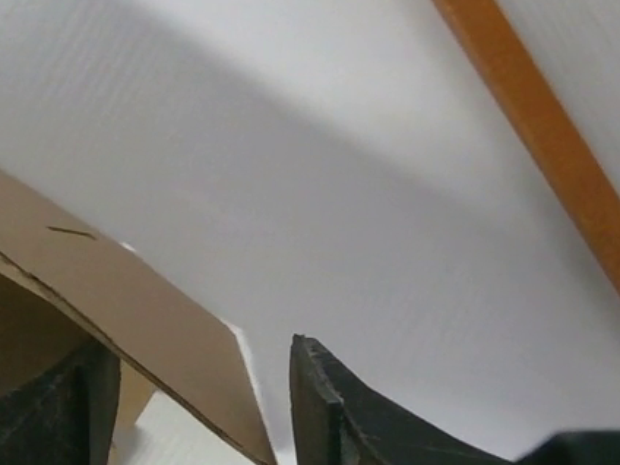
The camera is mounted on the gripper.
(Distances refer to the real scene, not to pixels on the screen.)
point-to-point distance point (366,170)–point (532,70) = 8.4 centimetres.
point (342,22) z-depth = 29.6 centimetres.
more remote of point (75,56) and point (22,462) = Point (75,56).
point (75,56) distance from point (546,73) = 21.4 centimetres.
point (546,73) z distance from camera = 31.1 centimetres.
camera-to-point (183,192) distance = 27.9 centimetres.
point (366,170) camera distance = 29.6 centimetres.
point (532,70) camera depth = 29.8 centimetres.
